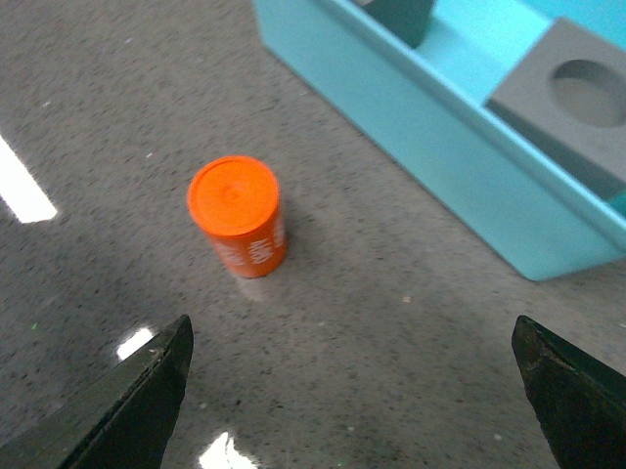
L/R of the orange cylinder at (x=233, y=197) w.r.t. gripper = left
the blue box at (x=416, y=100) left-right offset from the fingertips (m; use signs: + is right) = 0.05
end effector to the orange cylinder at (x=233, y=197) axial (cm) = 10
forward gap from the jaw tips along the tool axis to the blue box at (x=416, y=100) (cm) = 16
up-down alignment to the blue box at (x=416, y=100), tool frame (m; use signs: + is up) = 0.03
